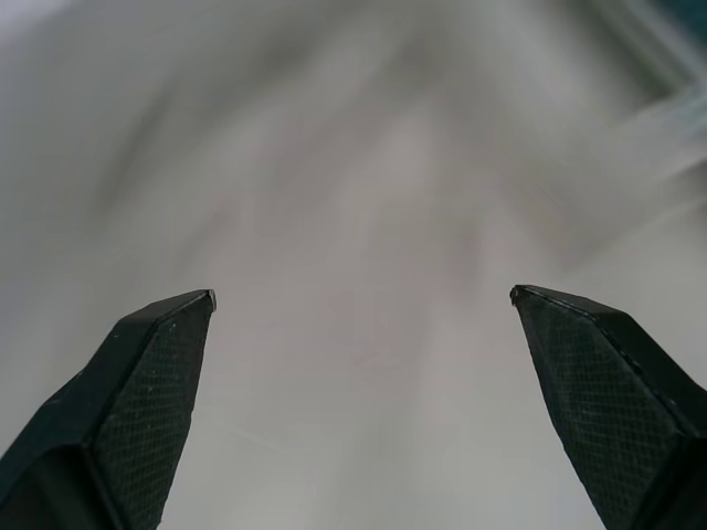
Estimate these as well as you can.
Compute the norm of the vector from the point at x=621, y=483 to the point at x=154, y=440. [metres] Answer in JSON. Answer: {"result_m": 0.073}
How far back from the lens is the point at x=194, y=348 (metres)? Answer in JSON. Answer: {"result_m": 0.088}
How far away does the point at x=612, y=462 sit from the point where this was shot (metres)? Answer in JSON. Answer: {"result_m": 0.067}
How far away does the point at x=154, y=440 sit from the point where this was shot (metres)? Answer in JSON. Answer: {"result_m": 0.070}
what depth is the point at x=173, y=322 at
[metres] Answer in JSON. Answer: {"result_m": 0.079}
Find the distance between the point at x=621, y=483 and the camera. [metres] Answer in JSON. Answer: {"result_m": 0.065}
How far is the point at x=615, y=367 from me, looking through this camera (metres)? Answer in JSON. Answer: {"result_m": 0.068}
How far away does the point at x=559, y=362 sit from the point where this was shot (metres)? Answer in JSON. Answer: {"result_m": 0.084}
